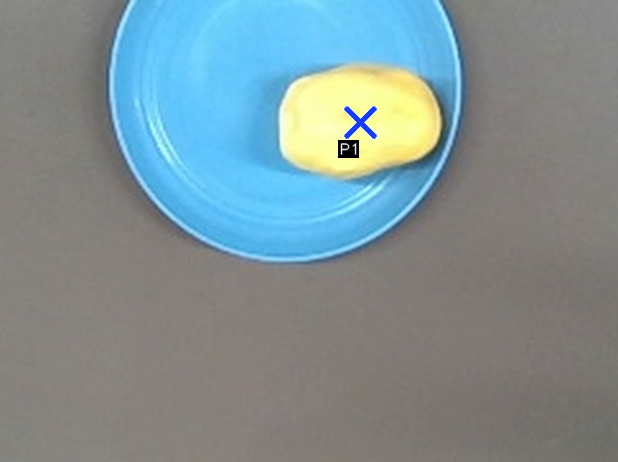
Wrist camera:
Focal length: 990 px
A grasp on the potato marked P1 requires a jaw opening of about 6.0 cm.
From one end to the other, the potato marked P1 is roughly 9.1 cm.
